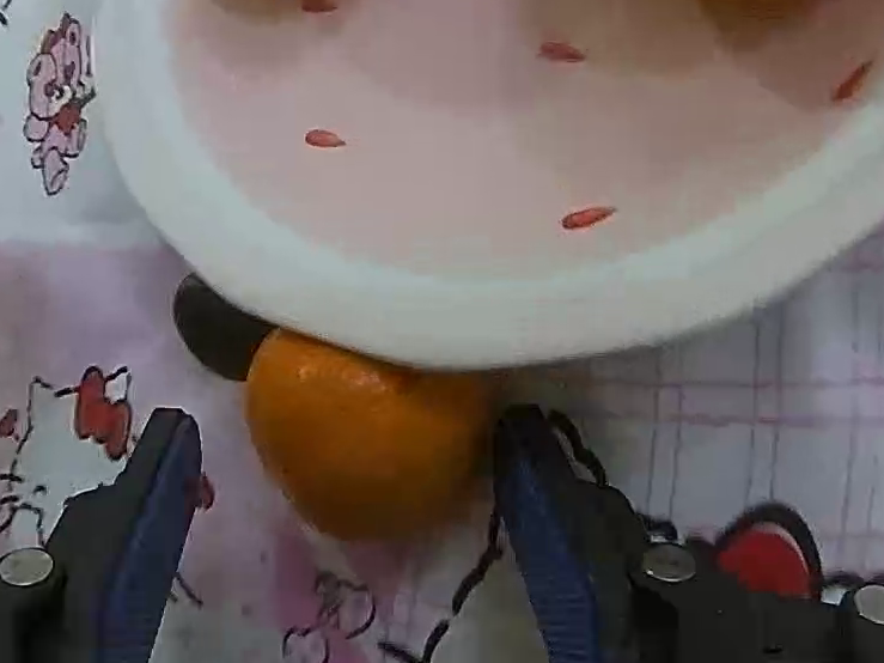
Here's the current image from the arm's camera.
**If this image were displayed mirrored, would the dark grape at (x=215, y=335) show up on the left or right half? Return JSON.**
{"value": "right"}

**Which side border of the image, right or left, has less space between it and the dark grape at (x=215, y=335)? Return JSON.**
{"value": "left"}

